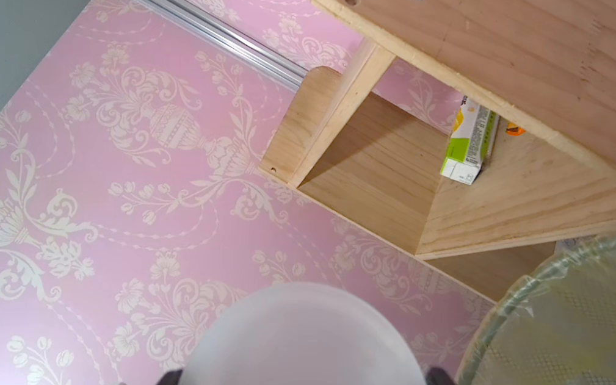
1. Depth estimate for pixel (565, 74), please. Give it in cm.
approximately 26.7 centimetres
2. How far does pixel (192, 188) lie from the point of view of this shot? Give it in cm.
approximately 75.6 centimetres
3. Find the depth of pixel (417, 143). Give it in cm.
approximately 67.4 centimetres
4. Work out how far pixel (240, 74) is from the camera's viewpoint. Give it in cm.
approximately 82.8 centimetres
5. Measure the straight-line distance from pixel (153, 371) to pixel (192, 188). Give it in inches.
approximately 11.4 inches
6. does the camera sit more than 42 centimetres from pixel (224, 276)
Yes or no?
yes
